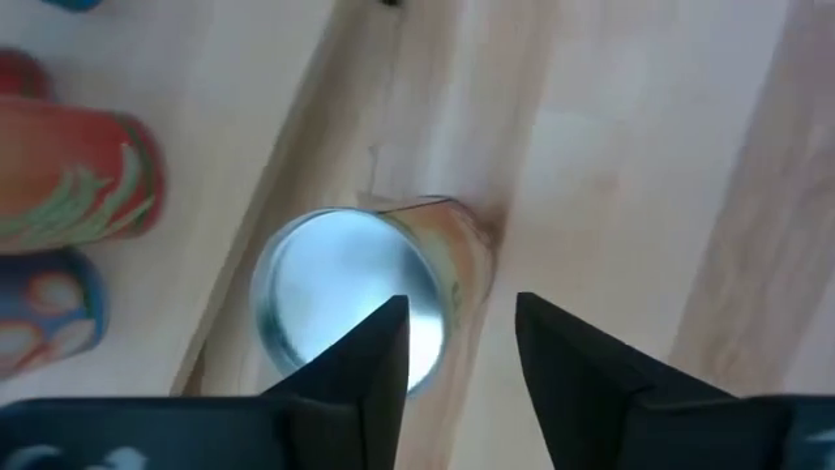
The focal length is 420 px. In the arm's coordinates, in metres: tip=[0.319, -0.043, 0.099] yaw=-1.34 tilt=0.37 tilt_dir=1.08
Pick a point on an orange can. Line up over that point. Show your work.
Orange can: at (346, 300)
Where the gripper would land: (502, 254)
Error right in the image ≈ -0.035 m
Error up in the image ≈ -0.001 m
Image right, in the arm's axes = (cos(yaw), sin(yaw)) = (cos(-1.34), sin(-1.34)) = (0.229, -0.973)
Image up, in the arm's axes = (-sin(yaw), cos(yaw)) = (0.973, 0.229)
Move = error right · image right + error up · image up = -0.035 · (0.229, -0.973) + (-0.001) · (0.973, 0.229) = (-0.009, 0.034) m
Target = tip + move = (0.319, -0.043) + (-0.009, 0.034) = (0.310, -0.009) m
Distance to move = √((-0.009)² + 0.034²) = 0.035 m
Lined up before the move (within 0.02 m)? 0.035 ≥ 0.02, so no
